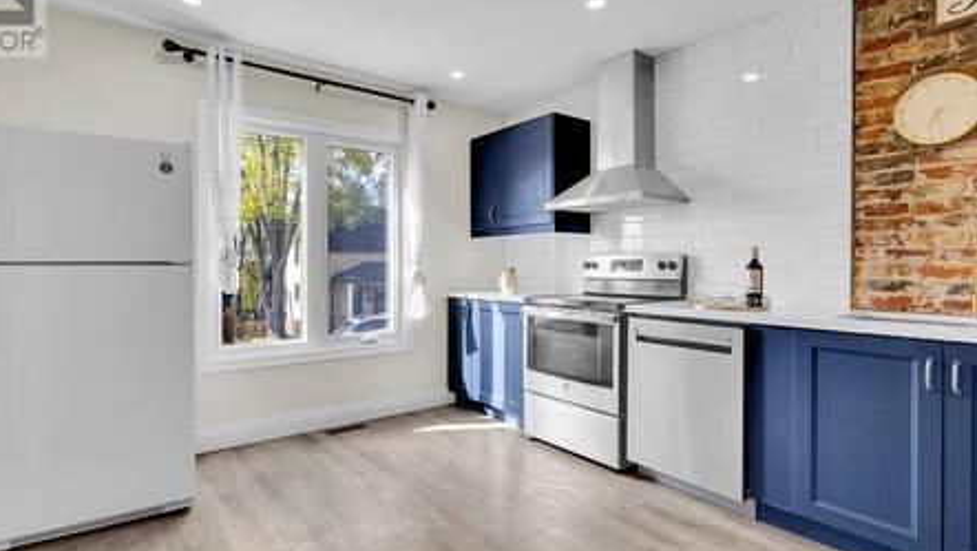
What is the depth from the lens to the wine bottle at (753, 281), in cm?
274.6
